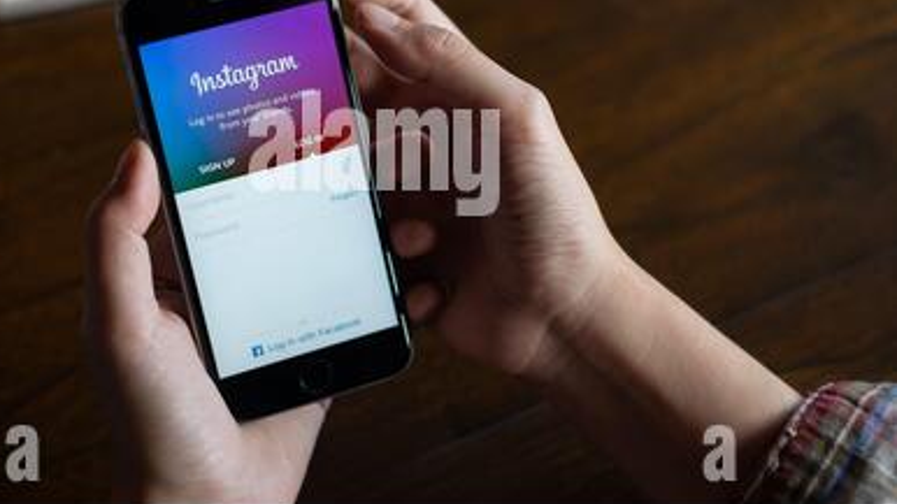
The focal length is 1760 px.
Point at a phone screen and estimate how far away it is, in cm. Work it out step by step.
Pixel: (268, 212)
Edges: (231, 22), (305, 351)
Size in the image = sqrt((305 - 231)**2 + (351 - 22)**2) = 337 px
Actual size ~ 10.2 cm
Distance from the camera = focal length * actual size / size in the image = 1760 * 10.2 / 337 = 53.3 cm
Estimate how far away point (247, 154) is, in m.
0.526
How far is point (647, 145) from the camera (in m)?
0.586
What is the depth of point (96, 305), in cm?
49.7
